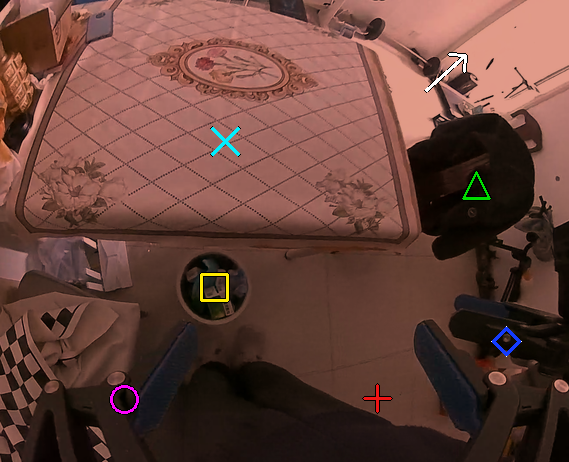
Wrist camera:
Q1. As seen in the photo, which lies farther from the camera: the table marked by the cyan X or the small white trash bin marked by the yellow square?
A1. small white trash bin

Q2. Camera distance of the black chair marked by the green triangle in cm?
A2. 87.6

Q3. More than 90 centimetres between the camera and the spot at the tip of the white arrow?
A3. Yes.

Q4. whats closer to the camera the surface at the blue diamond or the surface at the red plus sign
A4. surface at the blue diamond

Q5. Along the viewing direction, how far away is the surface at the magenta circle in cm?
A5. 5.5

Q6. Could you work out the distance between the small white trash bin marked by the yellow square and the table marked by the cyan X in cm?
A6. 56.0

